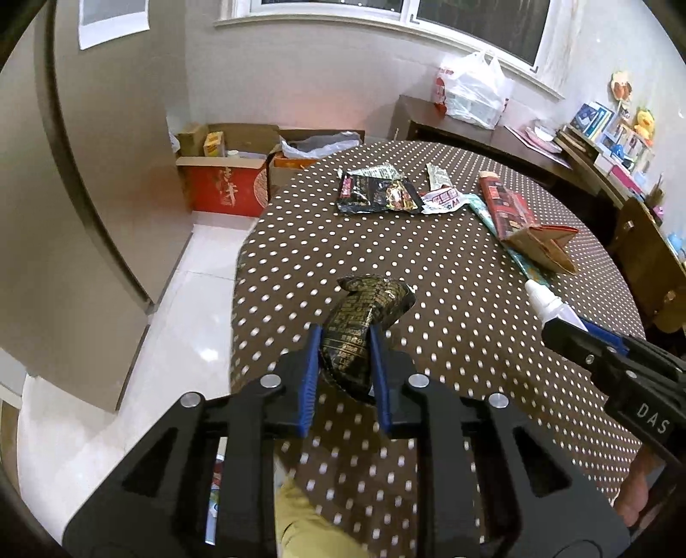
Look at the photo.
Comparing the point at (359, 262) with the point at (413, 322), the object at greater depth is the point at (359, 262).
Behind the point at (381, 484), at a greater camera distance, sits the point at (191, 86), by 79.3 centimetres.
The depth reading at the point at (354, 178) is 25.4 centimetres.
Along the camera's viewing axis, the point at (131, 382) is 64.0 centimetres out.
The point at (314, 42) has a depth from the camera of 78.7 centimetres.
